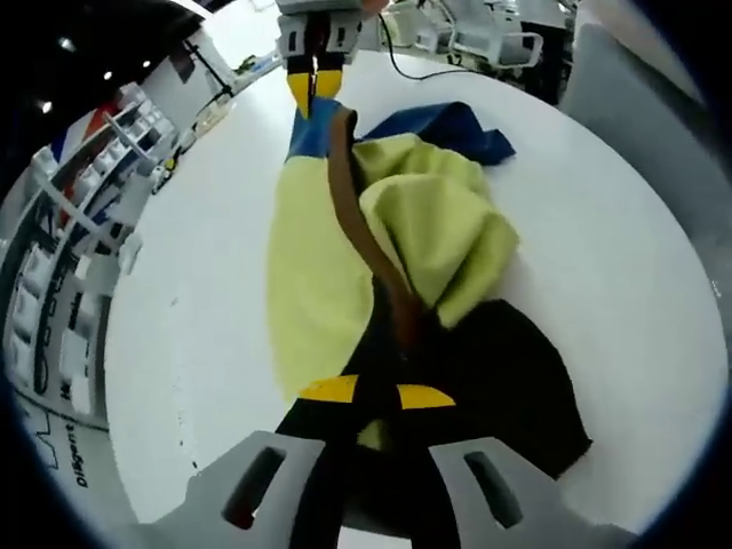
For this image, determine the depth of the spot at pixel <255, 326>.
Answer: I'd estimate 19.5 cm.
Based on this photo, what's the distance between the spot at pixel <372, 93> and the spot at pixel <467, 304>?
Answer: The distance is about 39.2 cm.
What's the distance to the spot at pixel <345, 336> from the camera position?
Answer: The camera is 15.0 cm from the spot at pixel <345, 336>.
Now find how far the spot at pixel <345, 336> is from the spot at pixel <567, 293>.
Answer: They're about 15.4 cm apart.
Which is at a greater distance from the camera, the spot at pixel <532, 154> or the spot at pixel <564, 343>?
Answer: The spot at pixel <532, 154> is farther.
